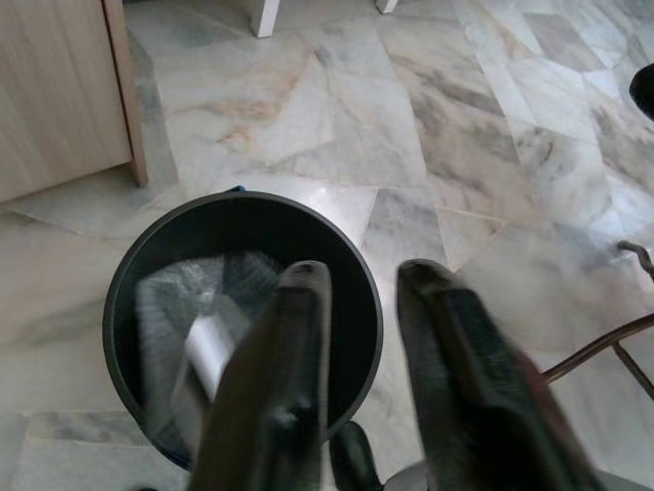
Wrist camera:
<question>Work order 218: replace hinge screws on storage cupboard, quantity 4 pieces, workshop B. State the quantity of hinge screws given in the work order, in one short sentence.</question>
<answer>The work order gives a quantity of 4 pieces.</answer>
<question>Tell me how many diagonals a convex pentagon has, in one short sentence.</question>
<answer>A convex pentagon has five diagonals.</answer>
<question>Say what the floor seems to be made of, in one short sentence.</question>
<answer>The floor seems to be made of marble or marble-look tiles.</answer>
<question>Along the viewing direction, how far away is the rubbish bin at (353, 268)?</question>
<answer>That's 522 millimetres.</answer>
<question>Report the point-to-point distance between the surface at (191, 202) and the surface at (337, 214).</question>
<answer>Approximately 429 millimetres.</answer>
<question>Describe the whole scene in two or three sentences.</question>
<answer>Two dark gripper fingers reach in from the bottom of the view, above a pale floor with grey and brown veining. A round black bin holding crumpled clear plastic and a white item stands at the lower left. A light wood panel is at the upper left, and curved brown metal pieces show at the right edge.</answer>
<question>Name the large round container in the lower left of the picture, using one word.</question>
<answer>Bin</answer>
